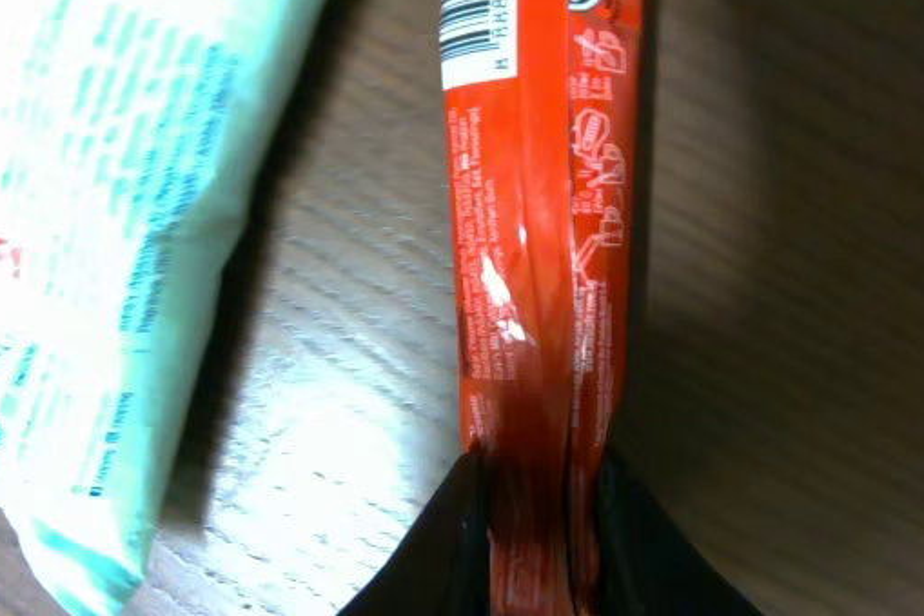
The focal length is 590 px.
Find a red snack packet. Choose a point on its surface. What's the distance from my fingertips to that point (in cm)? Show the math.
Where the fingertips would meet: at (521, 503), depth ≈ 9.5 cm
Red snack packet: at (541, 17), depth ≈ 7.9 cm
Ahead = object depth − fingertip depth = 7.9 − 9.5 = -1.6 cm
Right of the fingertips ≈ 0.3 cm
Down from the fingertips ≈ -7.1 cm
Total distance = √(ahead² + right² + down²) = √((-1.6)² + 0.3² + (-7.1)²) = 7.3 cm
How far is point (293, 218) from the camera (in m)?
0.10
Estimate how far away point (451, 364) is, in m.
0.10
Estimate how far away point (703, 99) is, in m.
0.09
